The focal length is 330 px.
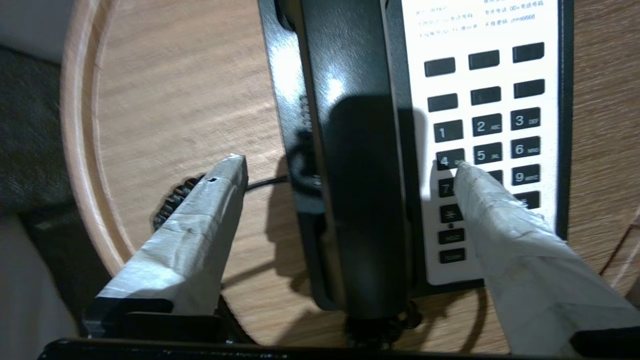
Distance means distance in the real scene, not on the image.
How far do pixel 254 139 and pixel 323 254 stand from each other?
0.089 meters

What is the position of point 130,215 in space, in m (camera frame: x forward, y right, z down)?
(0.220, -0.132, 0.021)

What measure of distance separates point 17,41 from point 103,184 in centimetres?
49.1

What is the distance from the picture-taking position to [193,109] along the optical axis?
0.688 ft

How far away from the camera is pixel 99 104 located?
0.688 feet

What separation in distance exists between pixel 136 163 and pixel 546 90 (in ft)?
0.801

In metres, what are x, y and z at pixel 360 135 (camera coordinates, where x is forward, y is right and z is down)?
(0.136, 0.016, -0.021)

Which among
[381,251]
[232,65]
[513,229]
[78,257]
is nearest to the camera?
[513,229]

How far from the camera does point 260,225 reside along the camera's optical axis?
22.1cm

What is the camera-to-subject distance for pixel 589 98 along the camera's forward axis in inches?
7.98

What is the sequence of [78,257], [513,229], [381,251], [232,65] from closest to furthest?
[513,229] < [381,251] < [232,65] < [78,257]

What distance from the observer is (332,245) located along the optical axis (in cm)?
15.4

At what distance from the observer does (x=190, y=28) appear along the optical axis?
20.3cm

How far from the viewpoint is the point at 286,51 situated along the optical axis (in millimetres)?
157

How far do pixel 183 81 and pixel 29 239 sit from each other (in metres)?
0.485

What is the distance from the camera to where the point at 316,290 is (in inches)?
7.50

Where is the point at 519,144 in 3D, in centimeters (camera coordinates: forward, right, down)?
(16.3, 10.1, -2.1)

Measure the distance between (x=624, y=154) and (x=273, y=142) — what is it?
0.748 feet

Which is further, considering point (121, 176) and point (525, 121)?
point (121, 176)

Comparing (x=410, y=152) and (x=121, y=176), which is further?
(x=121, y=176)

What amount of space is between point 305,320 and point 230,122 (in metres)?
0.148

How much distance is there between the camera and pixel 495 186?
13.0 cm
